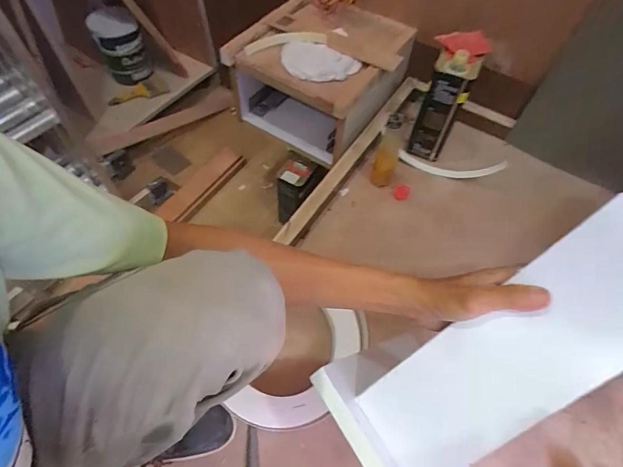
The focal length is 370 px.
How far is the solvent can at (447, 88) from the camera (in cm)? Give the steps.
Edge pixels: (469, 31), (409, 153)
True span: about 33.1 cm
Span in the image = sqrt((469 - 409)^2 + (153 - 31)^2) = 136 px
Distance = focal length * true span / span in the image = 370 * 33.1 / 136 = 90.1 cm
